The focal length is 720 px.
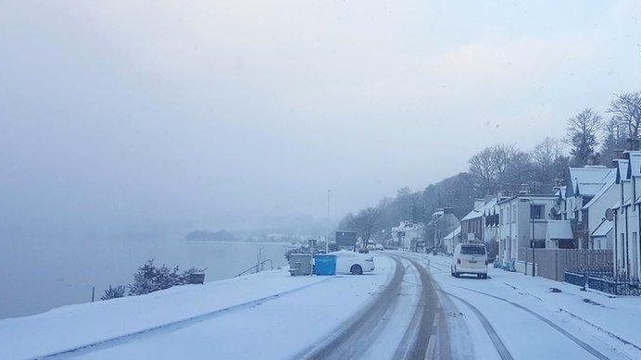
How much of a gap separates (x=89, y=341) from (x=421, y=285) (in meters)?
24.6

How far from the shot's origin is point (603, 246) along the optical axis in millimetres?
48524

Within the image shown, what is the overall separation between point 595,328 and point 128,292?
1084 inches

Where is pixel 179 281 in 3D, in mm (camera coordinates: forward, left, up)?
(40219, 7744, -5593)

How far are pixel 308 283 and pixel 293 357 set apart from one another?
23050 mm

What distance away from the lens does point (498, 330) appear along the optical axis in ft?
58.7

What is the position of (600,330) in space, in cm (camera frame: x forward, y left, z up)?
(1833, -722, -389)

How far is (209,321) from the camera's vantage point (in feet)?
61.9

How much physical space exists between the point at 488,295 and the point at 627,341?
15.1 meters

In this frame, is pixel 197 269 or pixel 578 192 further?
pixel 578 192

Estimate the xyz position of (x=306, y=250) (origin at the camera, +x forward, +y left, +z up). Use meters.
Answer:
(69.39, 1.35, -6.74)

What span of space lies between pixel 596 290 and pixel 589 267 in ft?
30.4

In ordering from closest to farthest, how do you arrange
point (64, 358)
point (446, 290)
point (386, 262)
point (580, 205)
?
point (64, 358) → point (446, 290) → point (580, 205) → point (386, 262)

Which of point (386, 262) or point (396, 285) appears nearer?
point (396, 285)

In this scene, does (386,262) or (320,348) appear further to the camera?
(386,262)

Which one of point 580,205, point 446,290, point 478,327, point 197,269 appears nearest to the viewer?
point 478,327

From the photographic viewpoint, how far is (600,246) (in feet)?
162

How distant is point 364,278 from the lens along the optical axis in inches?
1713

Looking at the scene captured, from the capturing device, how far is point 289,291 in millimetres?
30521

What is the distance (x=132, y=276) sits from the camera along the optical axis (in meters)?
44.8

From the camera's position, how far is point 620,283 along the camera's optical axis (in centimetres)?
3146

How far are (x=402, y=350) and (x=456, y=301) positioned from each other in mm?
13386

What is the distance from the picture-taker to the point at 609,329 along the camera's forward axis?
17979 mm
